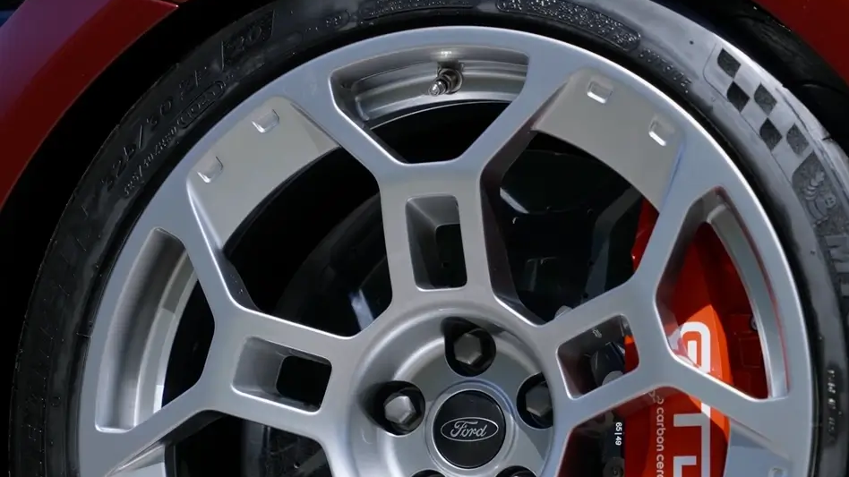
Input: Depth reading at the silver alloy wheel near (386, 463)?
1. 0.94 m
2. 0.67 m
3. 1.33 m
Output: 3.
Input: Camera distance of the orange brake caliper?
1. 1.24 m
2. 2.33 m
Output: 1.
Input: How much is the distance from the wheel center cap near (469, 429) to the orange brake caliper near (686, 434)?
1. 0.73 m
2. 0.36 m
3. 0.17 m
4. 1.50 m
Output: 3.
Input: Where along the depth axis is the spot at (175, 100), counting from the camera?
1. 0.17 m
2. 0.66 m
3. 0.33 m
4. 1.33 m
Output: 4.
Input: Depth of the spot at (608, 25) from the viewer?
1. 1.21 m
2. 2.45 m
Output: 1.
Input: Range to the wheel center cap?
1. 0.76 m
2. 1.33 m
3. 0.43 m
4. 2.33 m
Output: 2.
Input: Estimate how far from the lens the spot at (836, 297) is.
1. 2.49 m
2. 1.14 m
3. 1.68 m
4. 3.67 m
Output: 2.
